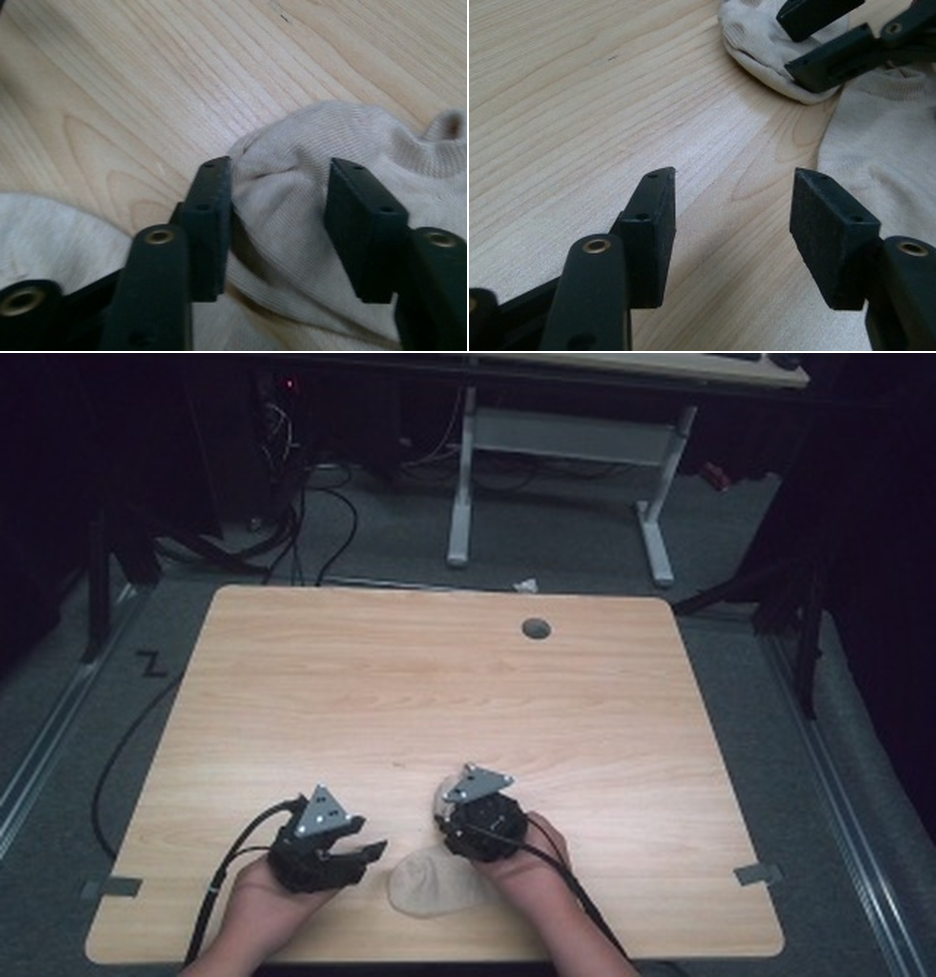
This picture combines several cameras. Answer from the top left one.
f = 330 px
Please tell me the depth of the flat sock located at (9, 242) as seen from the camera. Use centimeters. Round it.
About 11 centimeters.
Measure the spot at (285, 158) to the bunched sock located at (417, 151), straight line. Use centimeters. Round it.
About 4 centimeters.
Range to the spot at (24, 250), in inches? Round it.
About 4 inches.
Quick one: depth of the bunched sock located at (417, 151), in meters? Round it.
About 0.10 meters.
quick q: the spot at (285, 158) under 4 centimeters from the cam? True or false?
False.
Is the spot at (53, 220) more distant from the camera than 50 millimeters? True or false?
True.
